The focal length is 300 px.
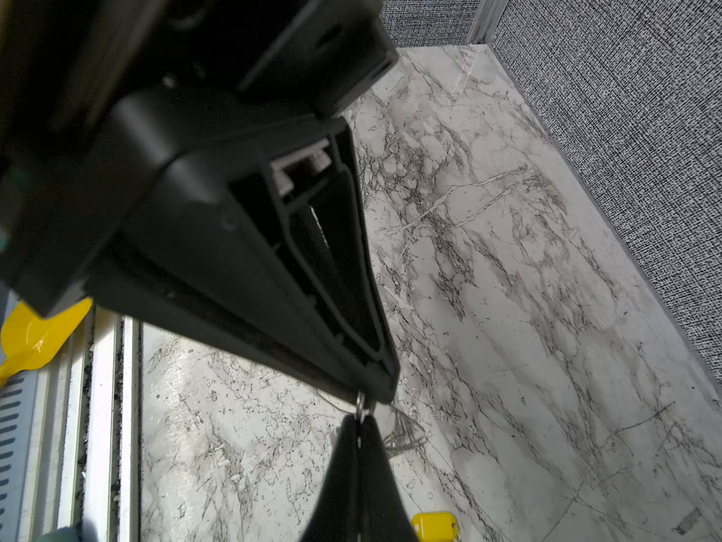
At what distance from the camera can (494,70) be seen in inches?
25.33

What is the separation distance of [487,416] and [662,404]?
245 mm

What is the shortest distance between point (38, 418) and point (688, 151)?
33.70 inches

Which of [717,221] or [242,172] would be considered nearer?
[242,172]

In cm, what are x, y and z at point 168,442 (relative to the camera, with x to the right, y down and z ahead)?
(-19.6, 16.3, 31.6)

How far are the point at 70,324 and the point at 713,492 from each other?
2.456 feet

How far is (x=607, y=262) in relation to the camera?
18.81 inches

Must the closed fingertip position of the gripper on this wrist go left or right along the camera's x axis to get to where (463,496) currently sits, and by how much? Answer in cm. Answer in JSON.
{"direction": "right", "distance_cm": 11.0}

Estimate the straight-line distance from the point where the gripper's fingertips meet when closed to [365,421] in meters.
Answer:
0.009

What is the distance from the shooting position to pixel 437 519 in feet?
1.042

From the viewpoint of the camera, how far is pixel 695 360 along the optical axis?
430 mm

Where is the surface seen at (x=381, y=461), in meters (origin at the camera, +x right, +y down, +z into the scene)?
(0.005, 0.043, 0.075)

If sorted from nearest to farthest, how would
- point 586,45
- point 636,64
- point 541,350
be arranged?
point 541,350
point 636,64
point 586,45

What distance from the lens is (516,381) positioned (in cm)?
38.6

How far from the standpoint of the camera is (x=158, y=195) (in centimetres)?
4.5

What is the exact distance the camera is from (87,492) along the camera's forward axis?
294 mm

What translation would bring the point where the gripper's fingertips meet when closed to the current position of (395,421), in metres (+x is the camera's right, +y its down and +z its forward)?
(0.040, 0.112, 0.254)

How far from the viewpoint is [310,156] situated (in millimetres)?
75

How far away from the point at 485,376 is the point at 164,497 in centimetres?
36.3

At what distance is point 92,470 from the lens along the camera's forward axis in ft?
0.984

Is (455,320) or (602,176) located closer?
(455,320)

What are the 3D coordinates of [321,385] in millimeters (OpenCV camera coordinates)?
(-11, 30, 87)

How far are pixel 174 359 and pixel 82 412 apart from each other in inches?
3.62

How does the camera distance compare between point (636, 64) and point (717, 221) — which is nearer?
point (717, 221)

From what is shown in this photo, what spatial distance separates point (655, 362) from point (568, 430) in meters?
0.176

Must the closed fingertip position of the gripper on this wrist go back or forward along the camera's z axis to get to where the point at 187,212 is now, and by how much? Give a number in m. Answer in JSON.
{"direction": "back", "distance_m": 0.050}

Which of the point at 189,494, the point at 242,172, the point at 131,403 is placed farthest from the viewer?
the point at 131,403
